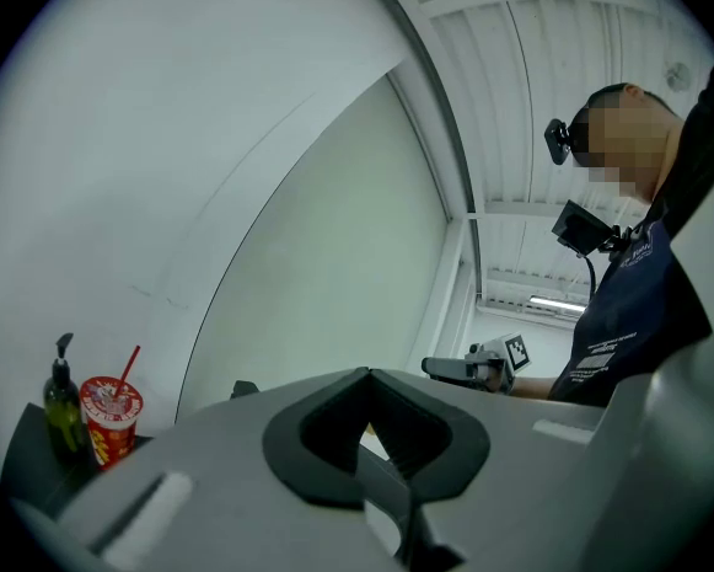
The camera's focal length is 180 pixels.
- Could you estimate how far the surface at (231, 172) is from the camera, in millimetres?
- About 291 millimetres from the camera.
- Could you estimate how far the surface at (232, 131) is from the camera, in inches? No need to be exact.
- The depth is 10 inches.
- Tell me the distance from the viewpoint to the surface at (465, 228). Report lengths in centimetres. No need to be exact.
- About 177 centimetres.
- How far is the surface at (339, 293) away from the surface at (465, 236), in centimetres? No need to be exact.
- 200 centimetres or so.
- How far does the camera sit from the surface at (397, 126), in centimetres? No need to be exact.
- Its depth is about 89 centimetres.
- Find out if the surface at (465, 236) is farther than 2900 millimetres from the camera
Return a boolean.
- False
